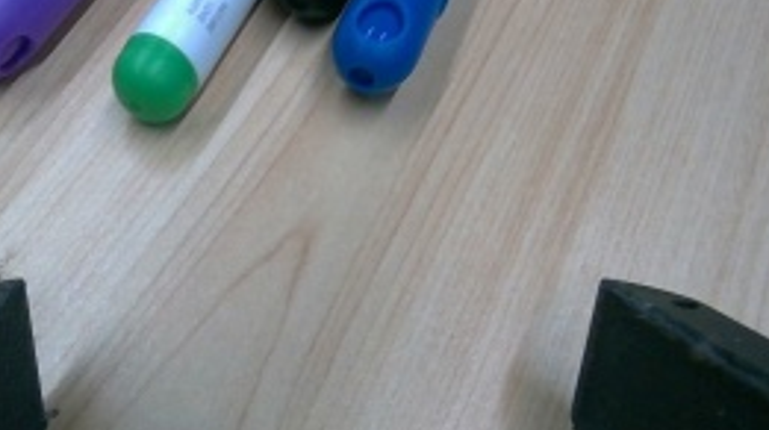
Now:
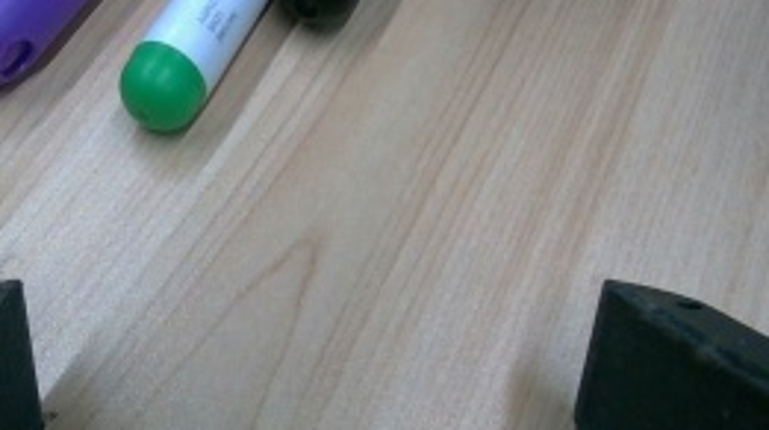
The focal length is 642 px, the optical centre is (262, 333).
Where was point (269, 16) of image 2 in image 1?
[262, 8]
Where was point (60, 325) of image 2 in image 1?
[54, 314]
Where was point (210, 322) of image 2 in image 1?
[203, 311]
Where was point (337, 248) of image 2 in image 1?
[329, 238]
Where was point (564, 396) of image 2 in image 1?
[553, 383]
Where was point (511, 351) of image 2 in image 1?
[501, 340]
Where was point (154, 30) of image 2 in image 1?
[146, 23]
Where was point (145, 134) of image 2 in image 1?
[139, 125]
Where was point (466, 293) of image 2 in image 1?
[457, 282]
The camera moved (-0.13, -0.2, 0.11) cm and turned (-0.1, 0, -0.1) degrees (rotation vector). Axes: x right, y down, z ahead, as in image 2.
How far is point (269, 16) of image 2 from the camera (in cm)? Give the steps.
In image 1: (262, 8)
Lens distortion: small
With the camera's turn undone = (262, 8) rotated by (0.1, 0, 0.1) degrees = (263, 7)
Parallax in y = 7 - 16 = -9 px, too small to triangulate
Depth ~ 13.3 cm
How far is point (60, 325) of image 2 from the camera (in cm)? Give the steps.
In image 1: (54, 314)
Lens distortion: small
With the camera's turn undone = (54, 314) rotated by (0.1, 0, 0.1) degrees = (54, 313)
Parallax in y = 313 - 325 = -12 px
Pixels from centre = 313 - 333 = -20 px
Depth = (focal length * move down - pixels from centre * move ahead) / parallax = (642 * (-0.2) - (-20) * 0.11) / (-12) = (-128.4 - (-2.2)) / (-12) = -126.2 / (-12) = 10.5 cm
